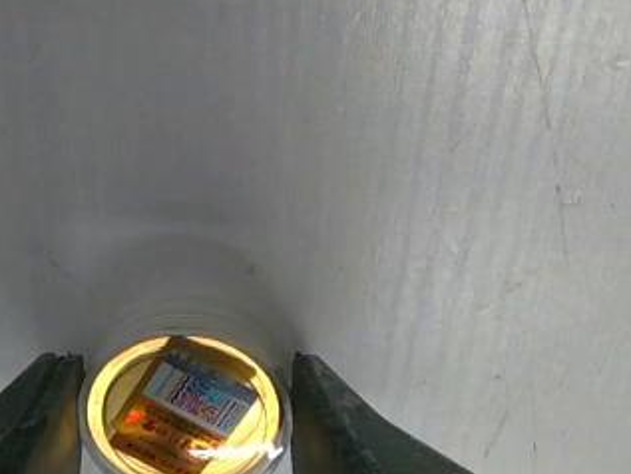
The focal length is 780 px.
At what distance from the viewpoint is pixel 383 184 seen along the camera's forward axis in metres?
0.140

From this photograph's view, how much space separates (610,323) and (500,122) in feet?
0.150

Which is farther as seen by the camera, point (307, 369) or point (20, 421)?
point (307, 369)

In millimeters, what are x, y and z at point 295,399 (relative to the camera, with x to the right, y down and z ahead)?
(-4, 29, 140)

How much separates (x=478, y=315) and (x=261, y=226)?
44 millimetres

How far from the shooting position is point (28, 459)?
0.294ft

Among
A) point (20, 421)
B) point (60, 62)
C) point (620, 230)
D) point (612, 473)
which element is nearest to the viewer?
point (20, 421)

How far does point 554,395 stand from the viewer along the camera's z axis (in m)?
0.160

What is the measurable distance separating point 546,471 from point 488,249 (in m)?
0.053

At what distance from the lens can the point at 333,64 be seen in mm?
131

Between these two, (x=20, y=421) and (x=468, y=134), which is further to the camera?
(x=468, y=134)

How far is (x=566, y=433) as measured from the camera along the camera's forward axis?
0.536ft

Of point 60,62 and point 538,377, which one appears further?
point 538,377

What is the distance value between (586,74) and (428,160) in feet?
0.091

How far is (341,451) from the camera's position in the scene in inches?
3.82

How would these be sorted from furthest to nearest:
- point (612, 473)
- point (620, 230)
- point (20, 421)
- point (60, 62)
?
point (612, 473)
point (620, 230)
point (60, 62)
point (20, 421)

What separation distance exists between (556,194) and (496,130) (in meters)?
0.016

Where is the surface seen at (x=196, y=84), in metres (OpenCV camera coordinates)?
(-0.020, -0.025, 0.130)

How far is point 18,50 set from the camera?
0.125 metres

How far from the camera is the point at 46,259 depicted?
0.457 feet

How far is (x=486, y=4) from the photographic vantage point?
13.0 centimetres

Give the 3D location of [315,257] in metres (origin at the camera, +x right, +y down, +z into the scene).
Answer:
(0.000, 0.004, 0.144)

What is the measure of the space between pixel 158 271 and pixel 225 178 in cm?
2.2
